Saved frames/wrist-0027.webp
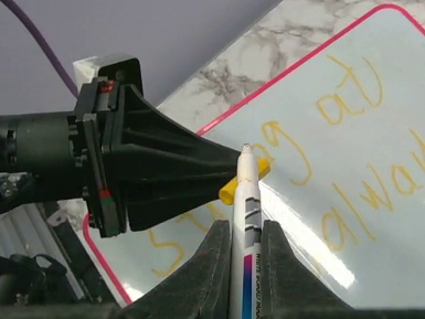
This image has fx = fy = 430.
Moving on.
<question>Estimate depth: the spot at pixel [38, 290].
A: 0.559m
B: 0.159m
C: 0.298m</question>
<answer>A</answer>
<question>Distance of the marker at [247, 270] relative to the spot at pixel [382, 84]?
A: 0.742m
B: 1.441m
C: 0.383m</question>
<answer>C</answer>
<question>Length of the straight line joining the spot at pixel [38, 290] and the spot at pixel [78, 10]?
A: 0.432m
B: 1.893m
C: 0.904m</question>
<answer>A</answer>
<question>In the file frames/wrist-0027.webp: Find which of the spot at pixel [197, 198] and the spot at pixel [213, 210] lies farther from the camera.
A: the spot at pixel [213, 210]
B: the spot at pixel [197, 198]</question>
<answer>A</answer>
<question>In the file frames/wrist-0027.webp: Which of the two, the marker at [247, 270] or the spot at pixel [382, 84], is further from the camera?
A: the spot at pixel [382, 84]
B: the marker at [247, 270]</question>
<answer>A</answer>
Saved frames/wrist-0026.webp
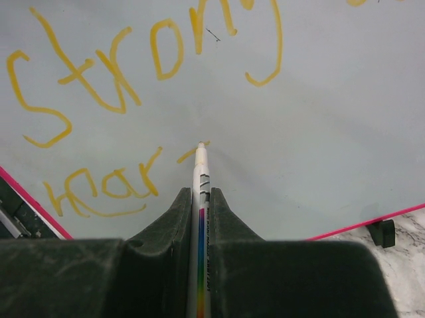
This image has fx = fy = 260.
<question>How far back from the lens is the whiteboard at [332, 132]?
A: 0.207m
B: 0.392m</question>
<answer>A</answer>
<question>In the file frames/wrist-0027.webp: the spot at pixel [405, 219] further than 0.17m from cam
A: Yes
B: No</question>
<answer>A</answer>
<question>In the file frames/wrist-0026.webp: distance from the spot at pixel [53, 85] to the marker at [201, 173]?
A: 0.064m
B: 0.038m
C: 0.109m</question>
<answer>C</answer>
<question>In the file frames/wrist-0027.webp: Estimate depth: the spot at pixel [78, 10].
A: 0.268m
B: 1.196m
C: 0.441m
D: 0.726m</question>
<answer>D</answer>
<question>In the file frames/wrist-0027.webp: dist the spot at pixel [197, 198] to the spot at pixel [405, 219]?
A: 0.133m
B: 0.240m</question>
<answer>B</answer>
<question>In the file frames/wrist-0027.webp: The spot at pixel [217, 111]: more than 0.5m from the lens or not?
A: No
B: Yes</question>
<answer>B</answer>
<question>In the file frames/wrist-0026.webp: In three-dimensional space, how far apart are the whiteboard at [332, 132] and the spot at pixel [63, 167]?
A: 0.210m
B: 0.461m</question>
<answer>A</answer>
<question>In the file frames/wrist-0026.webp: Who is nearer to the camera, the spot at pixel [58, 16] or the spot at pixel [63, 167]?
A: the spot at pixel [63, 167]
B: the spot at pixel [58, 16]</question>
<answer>B</answer>
